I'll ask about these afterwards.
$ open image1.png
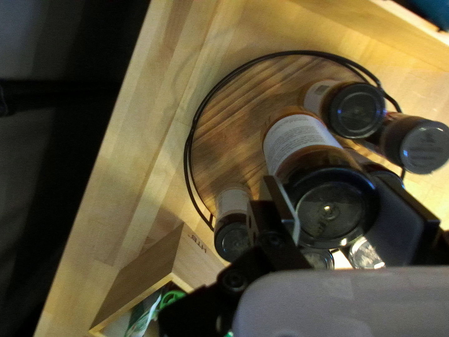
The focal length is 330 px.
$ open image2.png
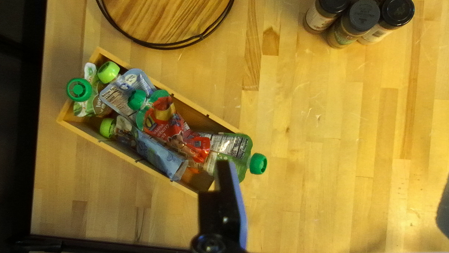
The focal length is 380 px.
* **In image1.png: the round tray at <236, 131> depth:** 38.4 cm
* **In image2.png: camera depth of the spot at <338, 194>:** 64.8 cm
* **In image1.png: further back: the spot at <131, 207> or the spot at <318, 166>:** the spot at <131, 207>
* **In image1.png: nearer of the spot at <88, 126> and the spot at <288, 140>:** the spot at <288, 140>
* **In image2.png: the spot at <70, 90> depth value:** 48.8 cm
